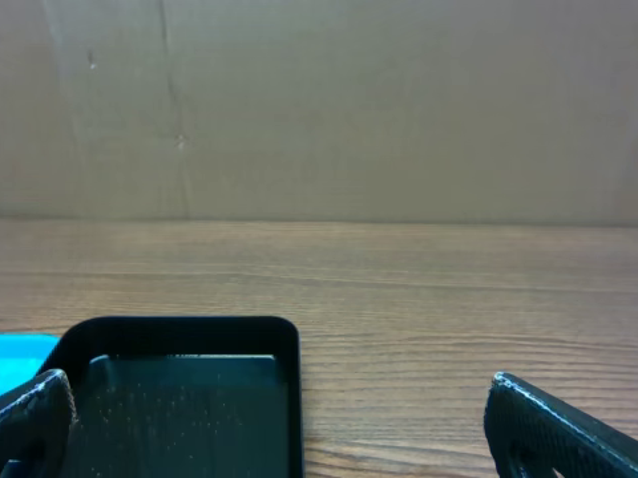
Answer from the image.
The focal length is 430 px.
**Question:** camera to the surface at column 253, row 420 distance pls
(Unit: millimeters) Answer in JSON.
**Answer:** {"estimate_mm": 308}

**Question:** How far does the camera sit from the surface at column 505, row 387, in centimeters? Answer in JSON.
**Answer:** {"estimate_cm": 9.2}

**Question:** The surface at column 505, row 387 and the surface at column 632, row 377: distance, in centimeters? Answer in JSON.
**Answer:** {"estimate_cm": 36.1}

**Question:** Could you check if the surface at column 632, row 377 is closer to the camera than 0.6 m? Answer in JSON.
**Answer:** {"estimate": true}

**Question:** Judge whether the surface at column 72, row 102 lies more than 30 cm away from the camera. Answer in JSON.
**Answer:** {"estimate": true}

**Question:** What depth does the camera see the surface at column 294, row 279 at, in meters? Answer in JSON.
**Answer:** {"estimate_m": 0.491}

